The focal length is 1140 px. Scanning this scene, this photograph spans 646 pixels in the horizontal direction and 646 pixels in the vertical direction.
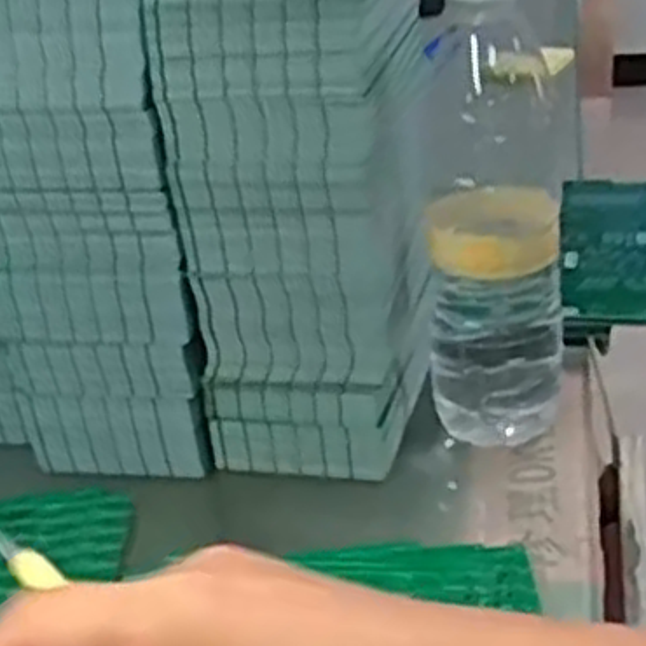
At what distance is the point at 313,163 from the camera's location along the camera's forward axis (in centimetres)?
48.2

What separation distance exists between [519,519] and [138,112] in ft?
0.810

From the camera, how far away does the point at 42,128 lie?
1.636 feet

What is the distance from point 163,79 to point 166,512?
8.52 inches

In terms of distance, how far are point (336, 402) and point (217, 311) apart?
0.230 ft

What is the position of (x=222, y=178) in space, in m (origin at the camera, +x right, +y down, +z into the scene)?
(-0.042, -0.060, 0.498)

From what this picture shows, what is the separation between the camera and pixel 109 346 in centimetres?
54.7

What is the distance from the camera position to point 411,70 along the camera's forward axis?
51.0 centimetres

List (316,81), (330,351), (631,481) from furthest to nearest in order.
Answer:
(631,481)
(330,351)
(316,81)

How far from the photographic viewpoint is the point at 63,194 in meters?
0.513

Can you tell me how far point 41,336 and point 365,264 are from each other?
6.44 inches

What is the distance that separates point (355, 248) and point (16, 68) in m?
0.158

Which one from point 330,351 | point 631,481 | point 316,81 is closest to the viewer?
point 316,81

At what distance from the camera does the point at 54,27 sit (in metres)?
0.480

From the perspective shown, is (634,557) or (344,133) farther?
(634,557)

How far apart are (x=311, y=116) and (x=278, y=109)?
14 millimetres

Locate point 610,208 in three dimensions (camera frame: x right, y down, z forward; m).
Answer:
(0.184, -0.072, 0.742)

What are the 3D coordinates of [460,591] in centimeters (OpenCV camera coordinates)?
(5.6, 10.9, 45.7)

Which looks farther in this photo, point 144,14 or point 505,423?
point 505,423

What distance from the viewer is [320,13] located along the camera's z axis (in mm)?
456

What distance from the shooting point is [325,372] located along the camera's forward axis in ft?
1.764

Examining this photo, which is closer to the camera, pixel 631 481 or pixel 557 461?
pixel 557 461

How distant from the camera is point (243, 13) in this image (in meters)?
0.462
